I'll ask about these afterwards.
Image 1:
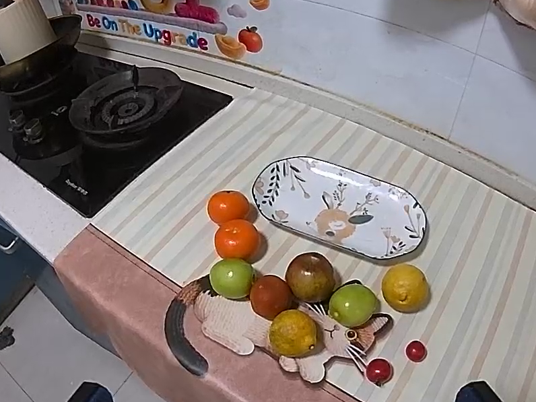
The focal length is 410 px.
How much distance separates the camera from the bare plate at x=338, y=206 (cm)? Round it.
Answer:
Roughly 65 cm
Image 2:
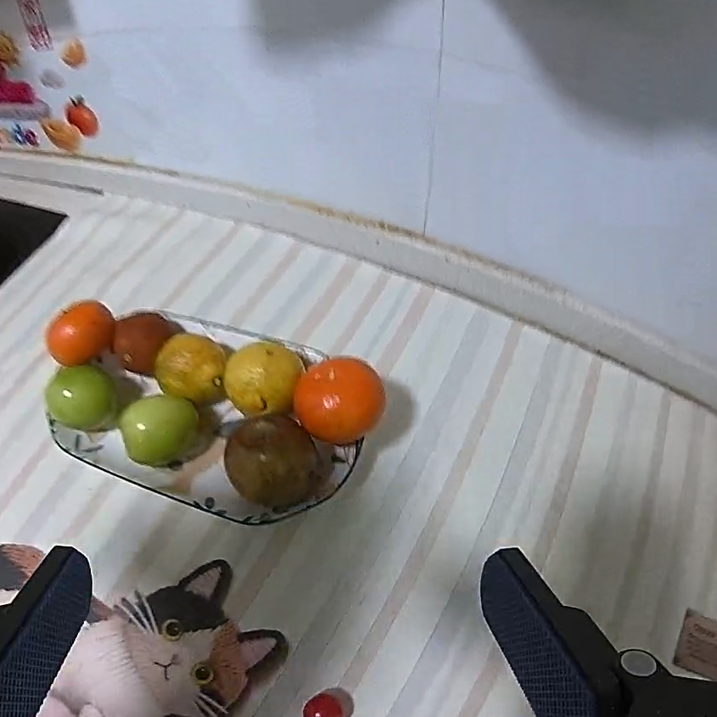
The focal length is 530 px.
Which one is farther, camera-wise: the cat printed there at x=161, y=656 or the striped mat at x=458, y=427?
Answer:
The striped mat
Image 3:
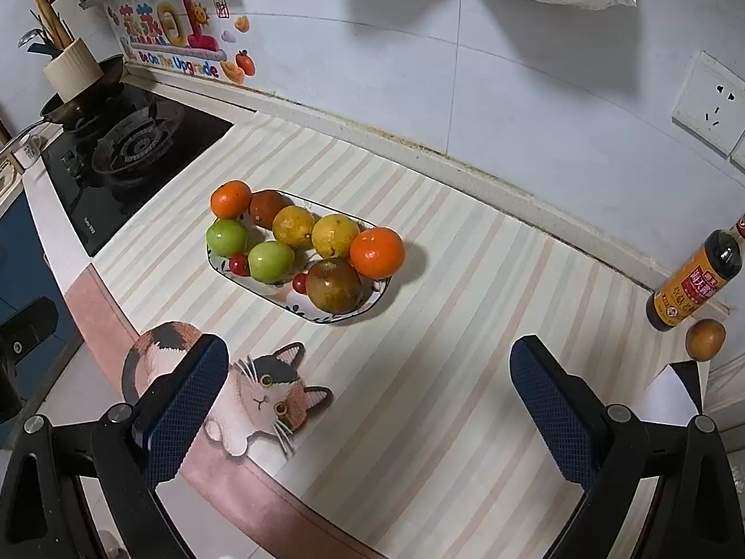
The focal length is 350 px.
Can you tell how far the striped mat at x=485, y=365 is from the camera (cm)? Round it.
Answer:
Roughly 38 cm
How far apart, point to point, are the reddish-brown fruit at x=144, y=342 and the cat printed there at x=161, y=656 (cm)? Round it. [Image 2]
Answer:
Roughly 25 cm
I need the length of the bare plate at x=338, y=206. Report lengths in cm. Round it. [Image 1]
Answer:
Roughly 28 cm
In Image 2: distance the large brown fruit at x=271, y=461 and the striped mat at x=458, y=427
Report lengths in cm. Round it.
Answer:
Roughly 17 cm
